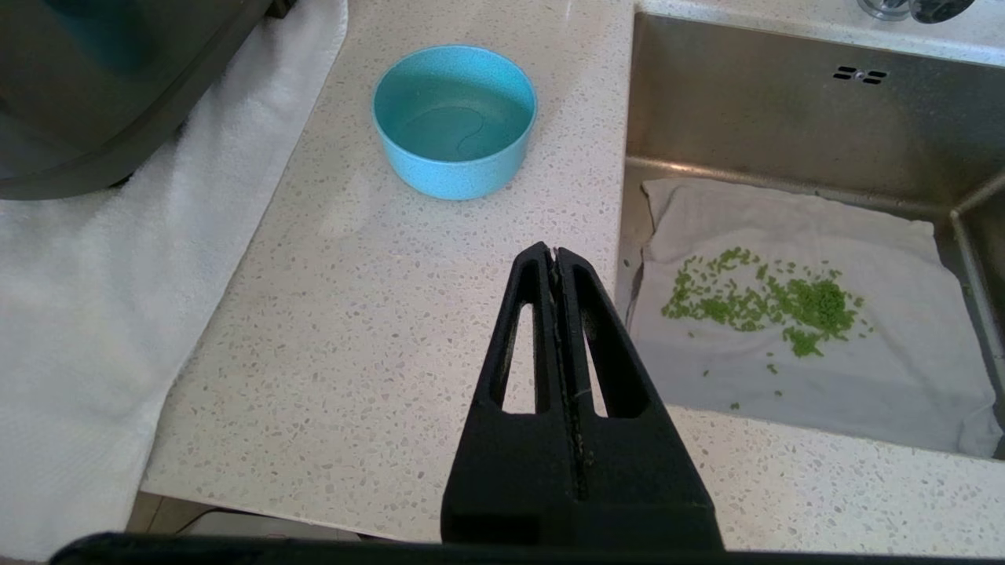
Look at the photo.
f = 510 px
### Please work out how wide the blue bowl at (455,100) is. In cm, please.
About 11.2 cm, judging by the image.

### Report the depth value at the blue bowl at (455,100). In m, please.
The camera is 0.396 m from the blue bowl at (455,100).

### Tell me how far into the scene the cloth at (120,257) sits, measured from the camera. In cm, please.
Its depth is about 33.1 cm.

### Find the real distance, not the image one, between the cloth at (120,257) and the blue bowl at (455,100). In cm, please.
That's roughly 25.6 cm.

